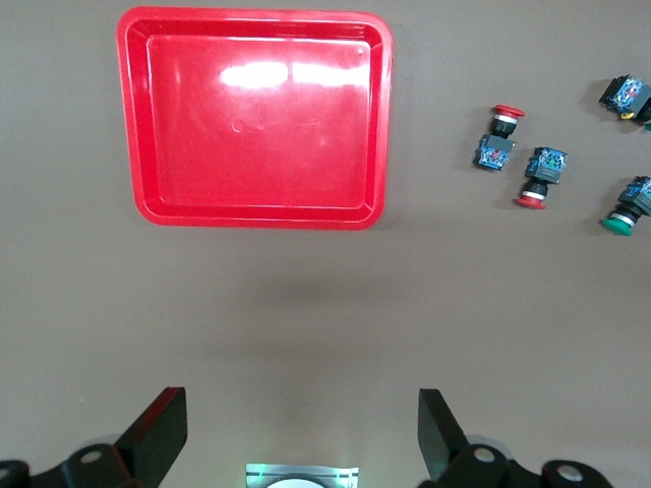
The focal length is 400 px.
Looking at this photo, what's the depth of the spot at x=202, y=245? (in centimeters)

approx. 56.4 cm

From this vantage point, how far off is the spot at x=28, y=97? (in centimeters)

approx. 50.9 cm

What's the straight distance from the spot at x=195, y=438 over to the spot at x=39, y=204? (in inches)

approx. 17.2 in

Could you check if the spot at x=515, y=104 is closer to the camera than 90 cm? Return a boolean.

true

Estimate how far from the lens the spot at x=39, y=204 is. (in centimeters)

approx. 54.8 cm

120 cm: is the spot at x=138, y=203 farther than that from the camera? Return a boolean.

false

